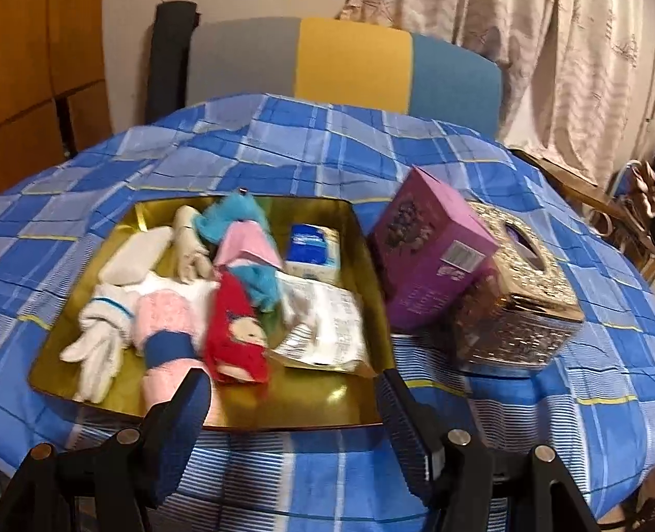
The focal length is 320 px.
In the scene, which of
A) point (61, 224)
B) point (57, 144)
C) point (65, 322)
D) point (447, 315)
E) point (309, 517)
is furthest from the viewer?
point (57, 144)

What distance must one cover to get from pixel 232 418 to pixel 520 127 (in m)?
1.47

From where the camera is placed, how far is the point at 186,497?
0.515 ft

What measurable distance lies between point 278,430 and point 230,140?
2.016ft

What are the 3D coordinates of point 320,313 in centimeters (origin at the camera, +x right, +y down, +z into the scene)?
(-0.6, 3.8, 25.4)

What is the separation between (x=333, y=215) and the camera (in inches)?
15.30

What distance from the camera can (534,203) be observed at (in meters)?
0.60

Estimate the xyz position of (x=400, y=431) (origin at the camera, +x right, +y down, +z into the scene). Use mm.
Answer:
(24, 51, 88)

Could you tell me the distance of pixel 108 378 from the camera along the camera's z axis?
0.647 feet

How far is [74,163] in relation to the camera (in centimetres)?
58.9

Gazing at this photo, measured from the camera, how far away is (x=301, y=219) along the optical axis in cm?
38.9

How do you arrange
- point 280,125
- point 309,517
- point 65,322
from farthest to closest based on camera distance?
1. point 280,125
2. point 65,322
3. point 309,517

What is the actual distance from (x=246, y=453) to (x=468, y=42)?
145.7 centimetres

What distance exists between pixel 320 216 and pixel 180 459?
33.9cm

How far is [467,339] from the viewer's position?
0.824 feet

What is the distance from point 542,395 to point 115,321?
40.2 centimetres

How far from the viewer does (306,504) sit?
0.555ft

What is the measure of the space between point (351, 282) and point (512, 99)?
120.5 centimetres

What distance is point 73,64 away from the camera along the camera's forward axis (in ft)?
2.44

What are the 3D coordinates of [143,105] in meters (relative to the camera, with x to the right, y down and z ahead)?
(-0.808, -0.757, 1.142)

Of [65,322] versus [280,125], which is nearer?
[65,322]

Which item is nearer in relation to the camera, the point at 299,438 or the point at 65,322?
the point at 299,438

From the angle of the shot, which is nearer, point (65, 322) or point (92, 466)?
point (92, 466)
